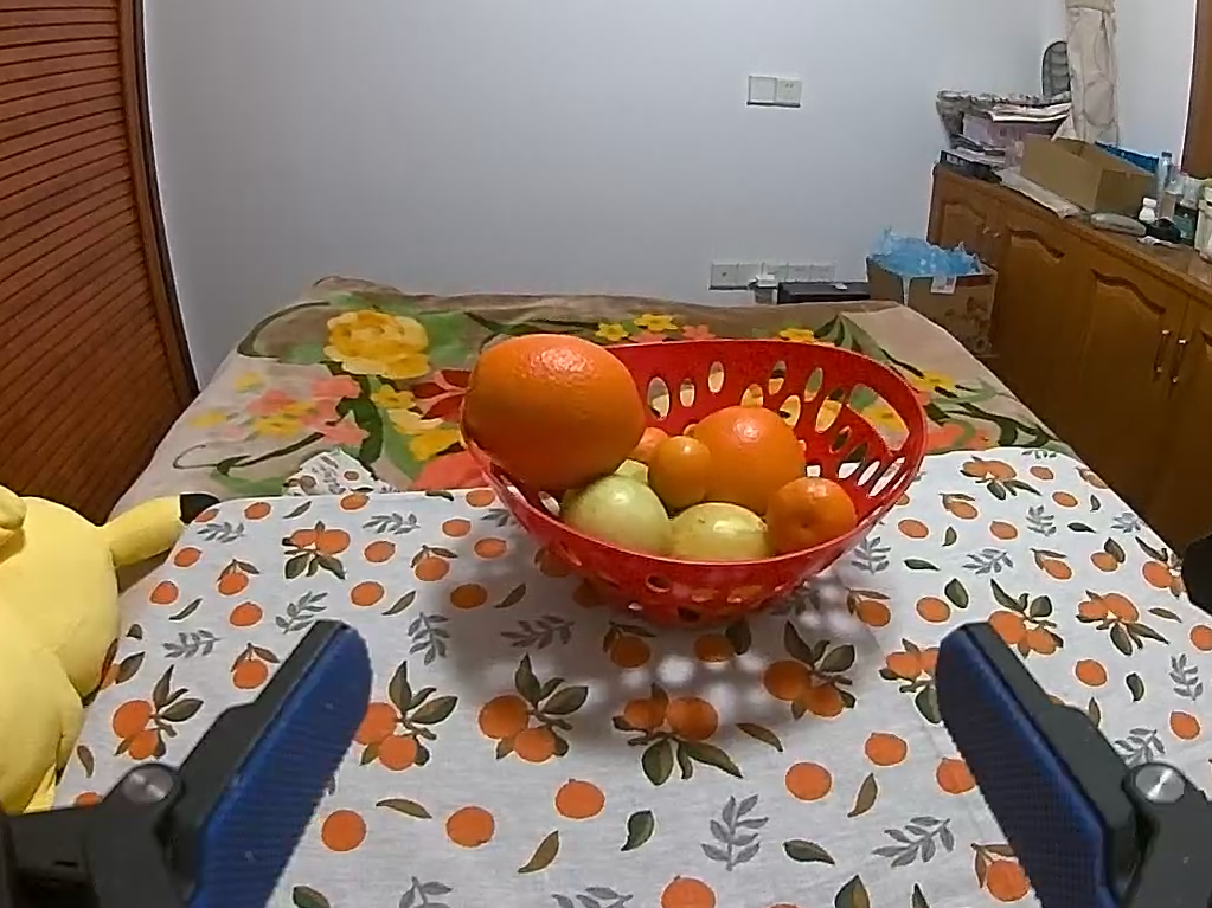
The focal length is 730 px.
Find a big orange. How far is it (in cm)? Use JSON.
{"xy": [553, 412], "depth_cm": 33.3}
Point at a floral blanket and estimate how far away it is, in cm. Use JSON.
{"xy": [379, 362], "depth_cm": 123.2}
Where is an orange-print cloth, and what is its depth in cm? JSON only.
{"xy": [640, 848], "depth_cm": 26.2}
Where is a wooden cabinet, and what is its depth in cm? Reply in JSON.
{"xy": [1137, 315], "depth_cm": 138.8}
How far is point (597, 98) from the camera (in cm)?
200.4
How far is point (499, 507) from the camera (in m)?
0.47
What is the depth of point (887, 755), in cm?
30.1
